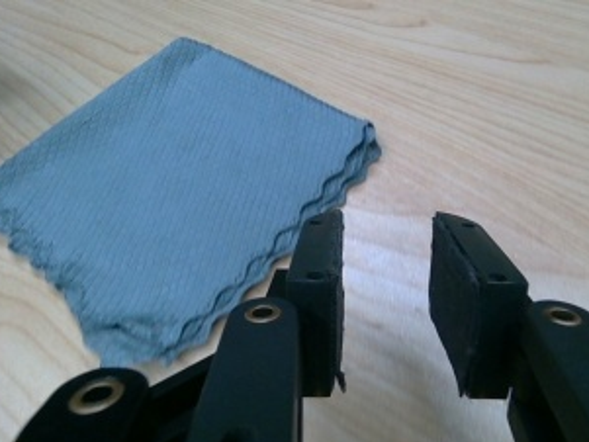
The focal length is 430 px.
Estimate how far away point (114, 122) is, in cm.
19.3
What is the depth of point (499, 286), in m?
0.069
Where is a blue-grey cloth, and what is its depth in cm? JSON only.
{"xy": [157, 198], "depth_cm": 16.8}
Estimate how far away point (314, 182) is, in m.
0.166
